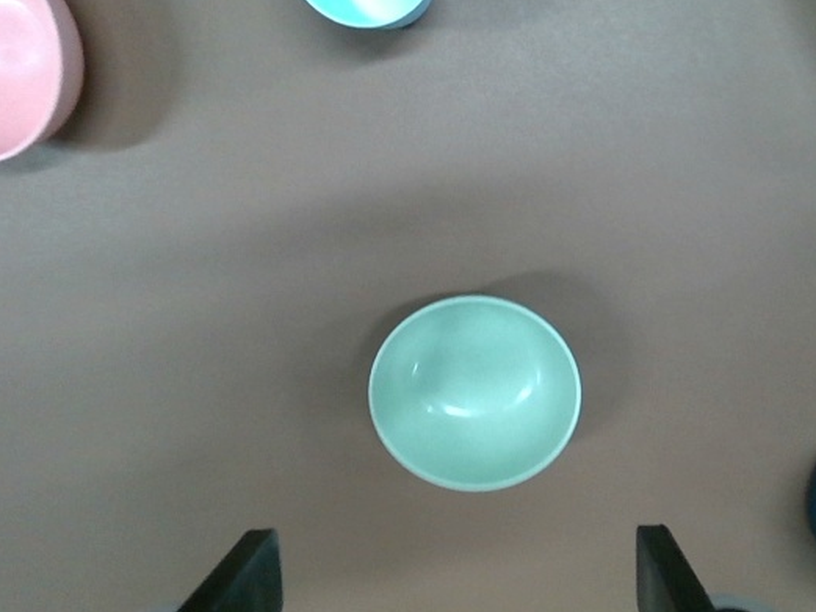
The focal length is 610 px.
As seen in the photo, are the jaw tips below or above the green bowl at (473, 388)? The jaw tips appear below the green bowl at (473, 388) in the photo.
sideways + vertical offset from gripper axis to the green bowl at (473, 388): To line the gripper up with the green bowl at (473, 388) in its own frame, it should move 0.6 cm left and 2.6 cm down.
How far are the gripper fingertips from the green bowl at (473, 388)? The Euclidean distance from the gripper fingertips to the green bowl at (473, 388) is 27.4 cm.
